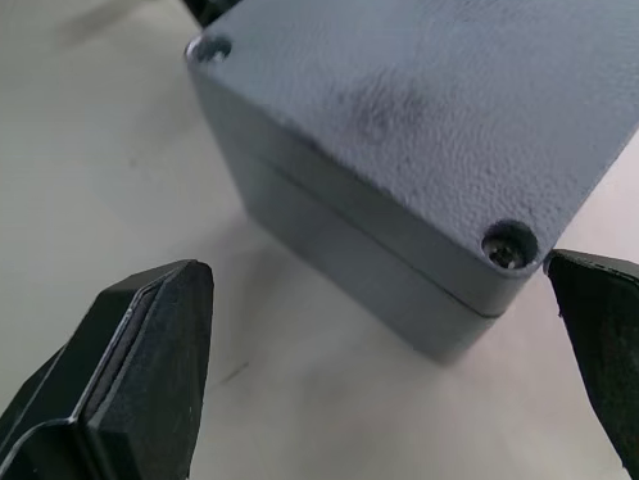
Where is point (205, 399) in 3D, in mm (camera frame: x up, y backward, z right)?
(-36, -113, -25)

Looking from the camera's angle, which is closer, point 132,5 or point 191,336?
point 191,336

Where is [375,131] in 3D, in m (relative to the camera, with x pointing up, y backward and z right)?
(0.017, -0.078, 0.009)

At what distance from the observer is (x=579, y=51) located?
0.086 m

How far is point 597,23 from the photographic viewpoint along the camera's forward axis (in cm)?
8.9

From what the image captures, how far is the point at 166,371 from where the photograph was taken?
0.071 m

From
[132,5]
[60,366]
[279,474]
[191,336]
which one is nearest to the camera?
[60,366]

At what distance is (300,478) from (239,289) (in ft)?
0.151

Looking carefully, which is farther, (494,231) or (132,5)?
(132,5)

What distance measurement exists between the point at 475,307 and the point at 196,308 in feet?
0.159

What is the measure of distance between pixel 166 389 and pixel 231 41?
0.058 meters

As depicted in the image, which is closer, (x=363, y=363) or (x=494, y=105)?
(x=494, y=105)

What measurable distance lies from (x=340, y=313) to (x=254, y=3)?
0.231ft

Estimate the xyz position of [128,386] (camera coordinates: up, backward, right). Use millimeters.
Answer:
(-18, -62, -23)

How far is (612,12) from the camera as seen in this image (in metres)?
0.090

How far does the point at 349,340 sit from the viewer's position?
0.119 m

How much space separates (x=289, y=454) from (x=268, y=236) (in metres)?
0.053

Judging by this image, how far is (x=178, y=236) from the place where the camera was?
0.132 metres

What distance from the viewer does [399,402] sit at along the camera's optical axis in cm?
11.2

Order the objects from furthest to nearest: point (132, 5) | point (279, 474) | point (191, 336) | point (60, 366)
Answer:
point (132, 5) > point (279, 474) > point (191, 336) > point (60, 366)

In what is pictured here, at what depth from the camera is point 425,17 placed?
0.090 meters

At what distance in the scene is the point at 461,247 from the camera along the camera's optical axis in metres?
0.070

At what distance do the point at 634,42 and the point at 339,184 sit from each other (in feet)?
0.190
